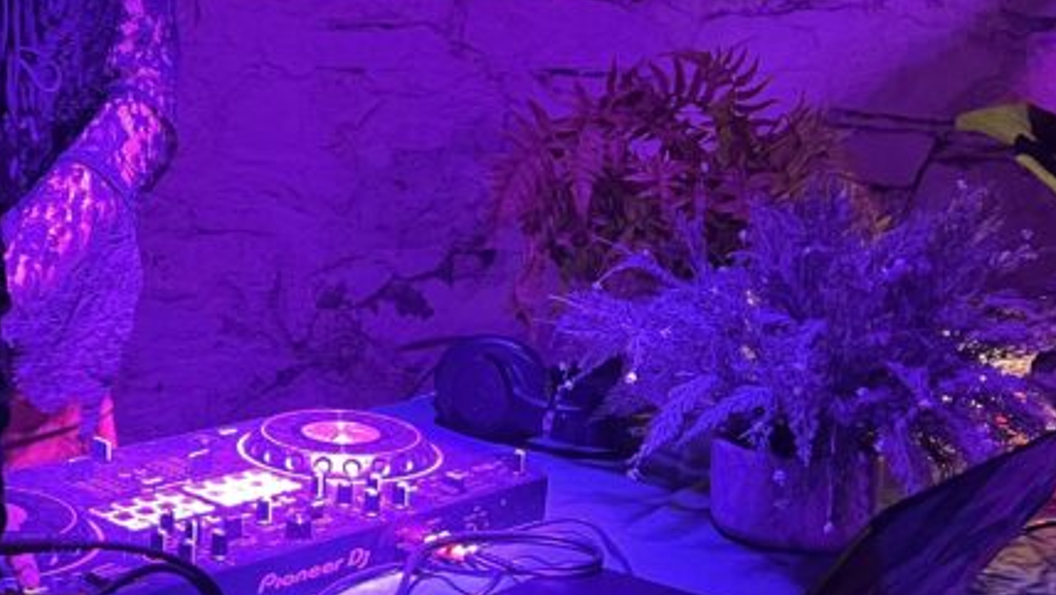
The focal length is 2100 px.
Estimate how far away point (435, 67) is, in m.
2.109
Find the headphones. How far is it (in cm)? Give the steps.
Location: (526, 398)
Endpoints: (433, 374), (627, 428)
Size in pixels = sqrt((627 - 433)**2 + (428 - 374)**2) = 201 px
Real size ~ 14.4 cm
Distance from the camera = focal length * real size / size in pixels = 2100 * 14.4 / 201 = 150.4 cm
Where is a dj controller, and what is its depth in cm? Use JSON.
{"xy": [230, 527], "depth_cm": 114.5}
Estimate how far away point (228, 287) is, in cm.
213.3
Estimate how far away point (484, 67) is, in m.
2.118
